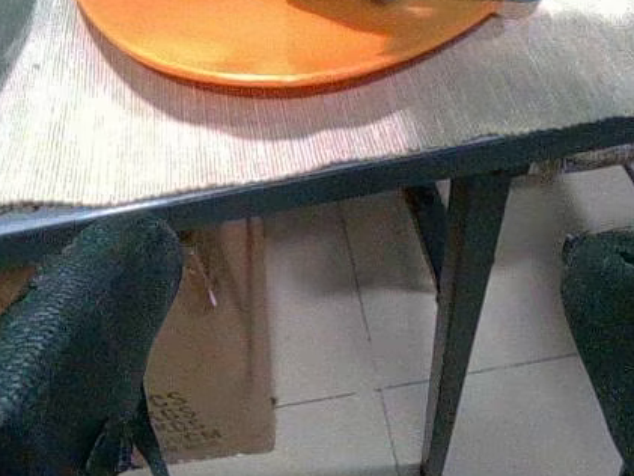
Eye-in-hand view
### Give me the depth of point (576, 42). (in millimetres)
216 mm

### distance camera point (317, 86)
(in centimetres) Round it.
22 cm

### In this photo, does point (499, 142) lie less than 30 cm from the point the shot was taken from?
Yes

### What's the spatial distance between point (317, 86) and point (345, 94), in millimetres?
11 mm

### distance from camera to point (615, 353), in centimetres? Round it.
8 cm

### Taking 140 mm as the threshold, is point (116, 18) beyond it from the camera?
Yes

